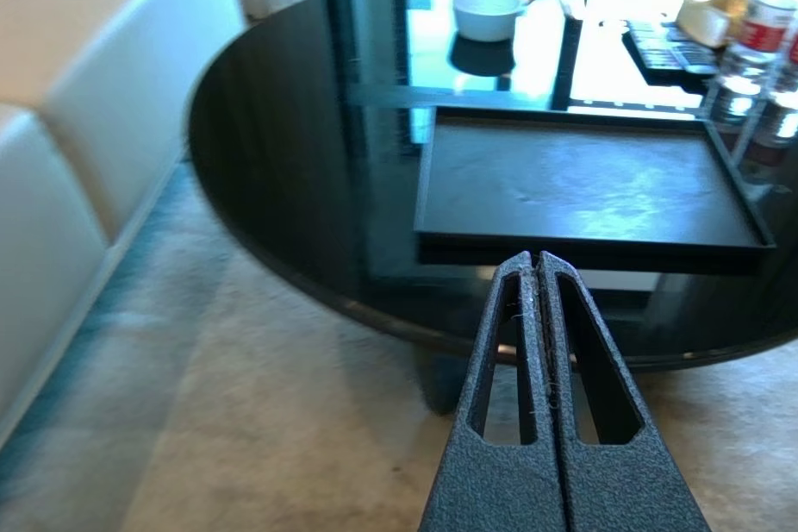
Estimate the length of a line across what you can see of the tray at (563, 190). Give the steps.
Actual span ≈ 35.8 cm
Endpoints: (420, 184), (745, 198)
Span in the image = √((745 - 420)² + (198 - 184)²) = 325 px
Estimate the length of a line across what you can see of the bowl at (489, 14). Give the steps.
Actual span ≈ 9.9 cm
Endpoints: (454, 14), (519, 14)
Span in the image = 519 - 454 = 65 px
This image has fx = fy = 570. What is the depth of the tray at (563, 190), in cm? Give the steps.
Distance from the camera = focal length · actual span / span in the image = 570 · 35.8 / 325 = 62.8 cm
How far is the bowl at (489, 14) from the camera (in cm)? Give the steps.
Distance from the camera = focal length · actual span / span in the image = 570 · 9.9 / 65 = 86.8 cm
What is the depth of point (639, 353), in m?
0.47
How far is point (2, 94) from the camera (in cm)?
75.0
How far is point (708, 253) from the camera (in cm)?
55.6
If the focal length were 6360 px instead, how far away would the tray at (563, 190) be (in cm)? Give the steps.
Distance from the camera = focal length · actual span / span in the image = 6360 · 35.8 / 325 = 700.6 cm
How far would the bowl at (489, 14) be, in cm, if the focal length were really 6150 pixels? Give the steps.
Distance from the camera = focal length · actual span / span in the image = 6150 · 9.9 / 65 = 936.7 cm
